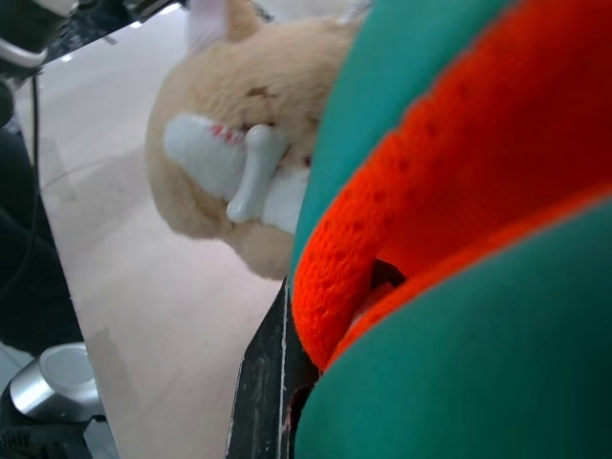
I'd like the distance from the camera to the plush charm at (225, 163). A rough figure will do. 10 cm
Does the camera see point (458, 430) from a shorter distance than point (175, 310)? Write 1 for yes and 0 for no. 1
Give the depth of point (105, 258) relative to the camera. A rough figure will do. 33 cm
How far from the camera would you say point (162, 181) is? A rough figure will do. 11 cm
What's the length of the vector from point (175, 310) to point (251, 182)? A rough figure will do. 22 cm
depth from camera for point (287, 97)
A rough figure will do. 10 cm
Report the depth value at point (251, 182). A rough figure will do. 10 cm
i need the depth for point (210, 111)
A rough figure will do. 10 cm
